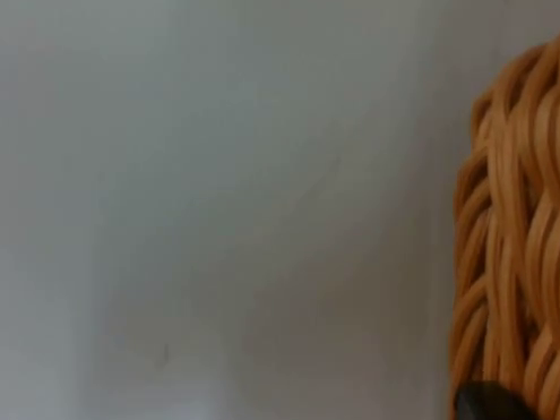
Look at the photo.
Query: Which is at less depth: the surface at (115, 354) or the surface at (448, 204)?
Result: The surface at (115, 354)
